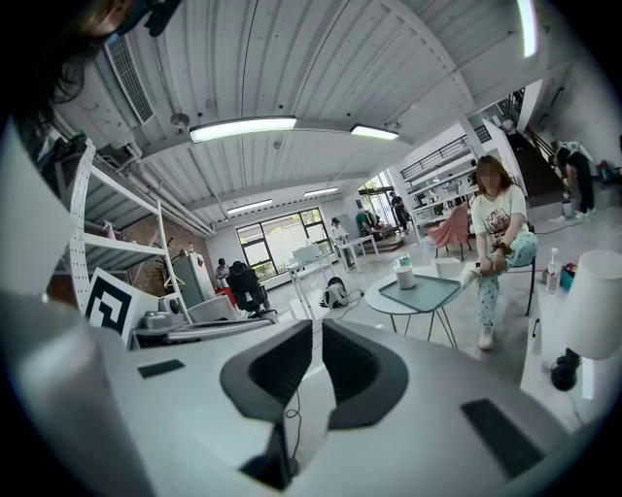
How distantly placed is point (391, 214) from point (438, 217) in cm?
277.4

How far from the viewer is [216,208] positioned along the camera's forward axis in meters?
3.538

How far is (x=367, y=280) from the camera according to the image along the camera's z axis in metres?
2.789

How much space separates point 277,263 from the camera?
4.793m

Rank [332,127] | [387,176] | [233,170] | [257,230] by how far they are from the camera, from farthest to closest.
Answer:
[387,176], [257,230], [233,170], [332,127]

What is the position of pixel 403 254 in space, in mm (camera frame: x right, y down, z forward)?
(2249, 194, 3387)

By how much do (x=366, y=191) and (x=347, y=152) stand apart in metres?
2.456

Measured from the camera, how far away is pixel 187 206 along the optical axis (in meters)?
2.714

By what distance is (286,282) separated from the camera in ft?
16.072

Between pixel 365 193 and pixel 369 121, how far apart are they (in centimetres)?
330.4

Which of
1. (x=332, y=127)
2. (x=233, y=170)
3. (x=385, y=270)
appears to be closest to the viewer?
(x=332, y=127)

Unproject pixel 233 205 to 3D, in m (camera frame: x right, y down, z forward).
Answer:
(-2.341, -1.213, 3.860)

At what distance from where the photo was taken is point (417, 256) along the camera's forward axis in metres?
2.846

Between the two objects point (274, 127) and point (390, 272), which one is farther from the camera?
point (390, 272)

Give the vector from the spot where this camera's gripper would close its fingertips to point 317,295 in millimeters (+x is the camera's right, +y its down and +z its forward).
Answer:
(62, 967, 2894)

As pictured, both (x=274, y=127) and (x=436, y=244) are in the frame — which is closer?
(x=274, y=127)

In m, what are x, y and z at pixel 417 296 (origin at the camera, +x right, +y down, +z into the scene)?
(0.430, 0.208, 0.527)

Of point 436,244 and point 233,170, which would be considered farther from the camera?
point 233,170

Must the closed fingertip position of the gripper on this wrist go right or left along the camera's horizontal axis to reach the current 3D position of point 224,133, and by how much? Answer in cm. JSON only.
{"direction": "left", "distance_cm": 99.5}

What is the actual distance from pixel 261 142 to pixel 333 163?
2.119 metres

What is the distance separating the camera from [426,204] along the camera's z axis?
3123 millimetres

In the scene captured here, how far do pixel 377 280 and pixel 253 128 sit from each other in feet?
9.897

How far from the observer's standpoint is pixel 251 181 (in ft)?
10.038

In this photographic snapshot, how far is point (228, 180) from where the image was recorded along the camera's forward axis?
266.2 cm

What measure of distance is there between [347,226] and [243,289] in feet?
13.399

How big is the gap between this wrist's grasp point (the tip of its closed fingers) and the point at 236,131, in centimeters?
200.2

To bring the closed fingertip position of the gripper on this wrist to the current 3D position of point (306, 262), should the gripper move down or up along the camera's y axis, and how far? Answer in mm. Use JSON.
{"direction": "down", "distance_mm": 215}
